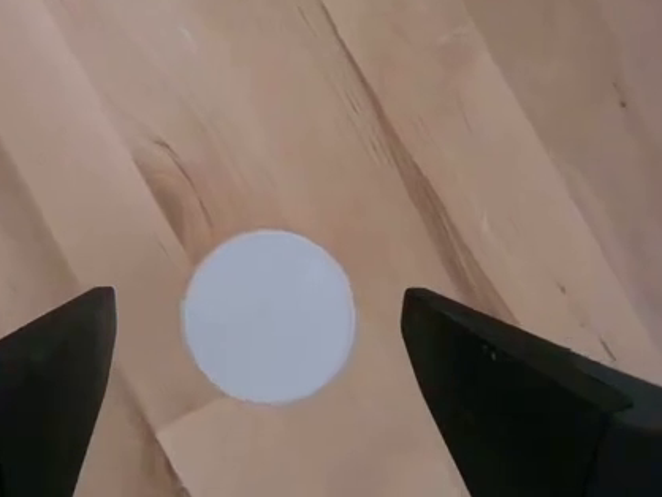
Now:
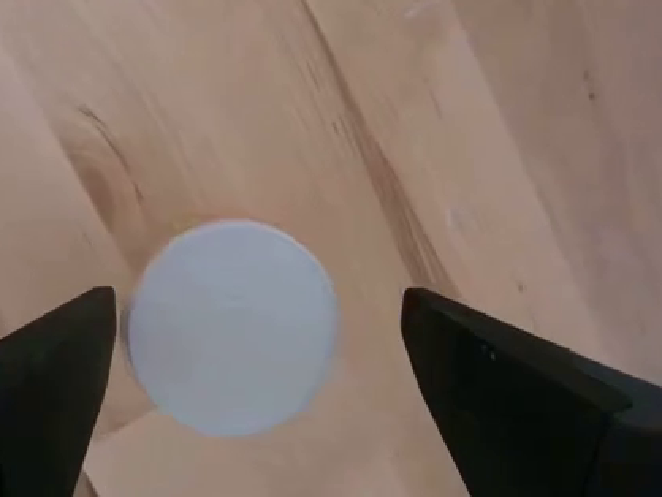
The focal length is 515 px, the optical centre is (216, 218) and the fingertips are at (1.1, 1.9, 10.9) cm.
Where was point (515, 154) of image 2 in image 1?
[548, 163]
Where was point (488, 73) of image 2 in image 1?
[517, 90]
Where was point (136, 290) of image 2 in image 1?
[188, 291]
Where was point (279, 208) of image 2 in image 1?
[328, 221]
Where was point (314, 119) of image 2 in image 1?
[354, 140]
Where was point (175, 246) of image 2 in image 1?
[218, 252]
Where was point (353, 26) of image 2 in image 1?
[386, 56]
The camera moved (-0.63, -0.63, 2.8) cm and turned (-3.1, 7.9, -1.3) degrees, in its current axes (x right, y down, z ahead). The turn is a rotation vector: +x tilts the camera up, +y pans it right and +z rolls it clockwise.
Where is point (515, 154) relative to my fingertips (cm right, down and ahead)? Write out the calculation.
Match in image 1: (548, 163)
Lens distortion: small
Without the rotation = (548, 163) rotated by (3.1, -7.9, 1.3) degrees = (458, 146)
Shift in x = 458 - 515 = -57 px
Pixels from centre = 458 - 216 = 242 px
Depth = (focal length * move right - pixels from centre * move ahead) / shift = (515 * (-0.63) - 242 * 2.8) / (-57) = (-324.45 - 677.6) / (-57) = -1002.05 / (-57) = 17.6 cm
Right of the camera = (x - centre x) * depth / focal length = (515 - 216) * 17.6 / 515 = 10.2 cm
Down from the camera = (y - centre y) * depth / focal length = (154 - 218) * 17.6 / 515 = -2.2 cm
From the fingertips = (right, down, depth) - fingertips = (10.2, -2.2, 17.6) - (1.1, 1.9, 10.9) = (9.1, -4.1, 6.7) cm
Between the fingers? no
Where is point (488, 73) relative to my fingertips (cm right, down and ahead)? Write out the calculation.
Match in image 1: (517, 90)
Lens distortion: small
Without the rotation = (517, 90) rotated by (3.1, -7.9, 1.3) degrees = (435, 75)
Shift in x = 435 - 488 = -53 px
Pixels from centre = 435 - 216 = 219 px
Depth = (focal length * move right - pixels from centre * move ahead) / shift = (515 * (-0.63) - 219 * 2.8) / (-53) = (-324.45 - 613.2) / (-53) = -937.65 / (-53) = 17.7 cm
Right of the camera = (x - centre x) * depth / focal length = (488 - 216) * 17.7 / 515 = 9.3 cm
Down from the camera = (y - centre y) * depth / focal length = (73 - 218) * 17.7 / 515 = -5.0 cm
From the fingertips = (right, down, depth) - fingertips = (9.3, -5.0, 17.7) - (1.1, 1.9, 10.9) = (8.2, -6.9, 6.8) cm
Between the fingers? no
